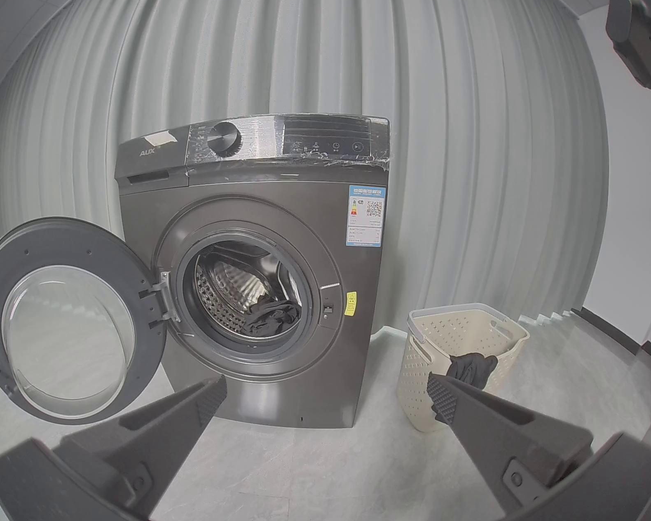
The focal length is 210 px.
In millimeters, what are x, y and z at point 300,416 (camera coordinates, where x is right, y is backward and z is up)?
(-75, -547, -469)

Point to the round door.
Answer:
(62, 317)

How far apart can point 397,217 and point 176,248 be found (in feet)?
2.870

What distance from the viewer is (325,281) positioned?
0.429m

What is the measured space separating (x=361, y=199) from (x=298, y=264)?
172 millimetres

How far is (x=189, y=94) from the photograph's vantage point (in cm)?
73.0

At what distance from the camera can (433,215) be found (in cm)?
91.4

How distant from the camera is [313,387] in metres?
0.507

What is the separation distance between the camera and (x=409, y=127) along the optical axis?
860 mm

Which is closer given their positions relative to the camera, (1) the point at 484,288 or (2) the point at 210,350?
(2) the point at 210,350

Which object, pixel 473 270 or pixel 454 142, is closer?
pixel 454 142

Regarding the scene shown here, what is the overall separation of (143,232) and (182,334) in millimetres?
274

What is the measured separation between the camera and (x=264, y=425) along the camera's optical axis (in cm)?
57.1

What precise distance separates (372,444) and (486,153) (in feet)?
4.309

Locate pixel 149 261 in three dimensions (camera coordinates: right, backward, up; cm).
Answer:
(-41.0, -41.2, 0.1)

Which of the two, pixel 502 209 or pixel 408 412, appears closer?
pixel 408 412

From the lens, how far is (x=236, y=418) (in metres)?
0.560

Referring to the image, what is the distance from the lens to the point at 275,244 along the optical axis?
1.330 ft

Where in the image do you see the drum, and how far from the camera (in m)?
(231, 280), 0.723 m

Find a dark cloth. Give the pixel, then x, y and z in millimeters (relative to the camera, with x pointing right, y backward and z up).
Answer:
(272,317), at (-156, -602, -166)
